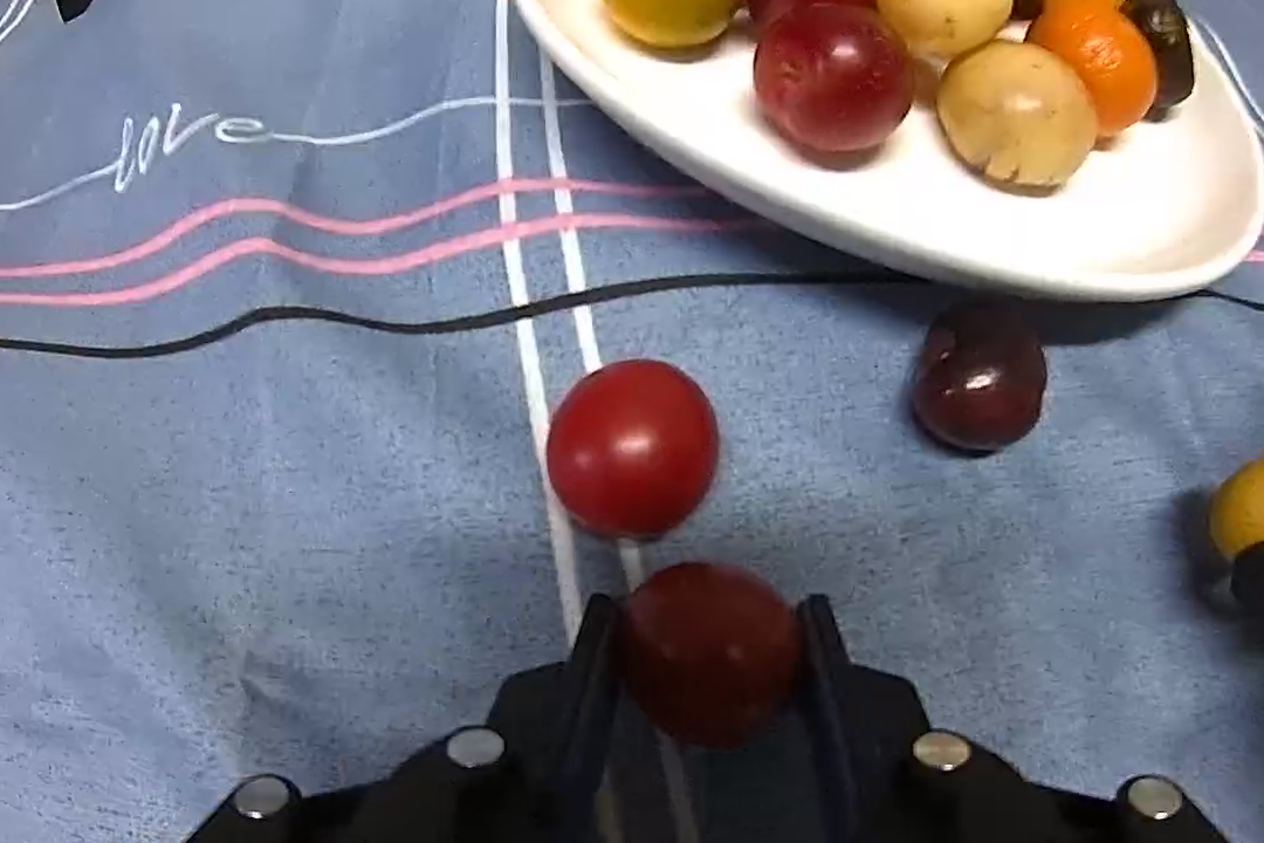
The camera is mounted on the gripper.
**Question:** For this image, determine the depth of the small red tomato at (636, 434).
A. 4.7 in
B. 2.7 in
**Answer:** A. 4.7 in

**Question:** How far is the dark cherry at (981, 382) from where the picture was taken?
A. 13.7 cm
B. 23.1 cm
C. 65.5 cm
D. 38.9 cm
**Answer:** A. 13.7 cm

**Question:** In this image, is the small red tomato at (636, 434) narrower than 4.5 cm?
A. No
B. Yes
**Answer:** B. Yes

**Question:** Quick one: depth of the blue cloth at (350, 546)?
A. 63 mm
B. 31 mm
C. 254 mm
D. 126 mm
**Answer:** D. 126 mm

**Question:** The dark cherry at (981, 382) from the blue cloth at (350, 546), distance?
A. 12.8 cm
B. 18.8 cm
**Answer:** A. 12.8 cm

